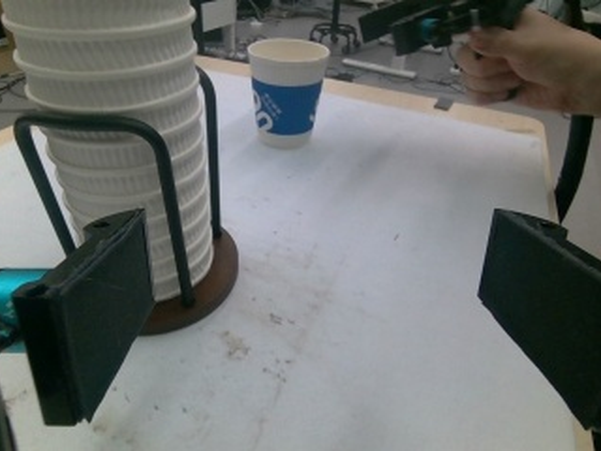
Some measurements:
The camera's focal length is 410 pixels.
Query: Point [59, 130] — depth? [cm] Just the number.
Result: 17.0
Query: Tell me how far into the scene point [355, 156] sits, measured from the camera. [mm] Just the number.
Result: 420
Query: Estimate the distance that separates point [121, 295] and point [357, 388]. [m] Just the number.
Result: 0.164
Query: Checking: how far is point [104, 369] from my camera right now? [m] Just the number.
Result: 0.076
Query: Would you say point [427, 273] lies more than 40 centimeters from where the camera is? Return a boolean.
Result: False
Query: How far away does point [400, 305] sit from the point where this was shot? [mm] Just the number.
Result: 265
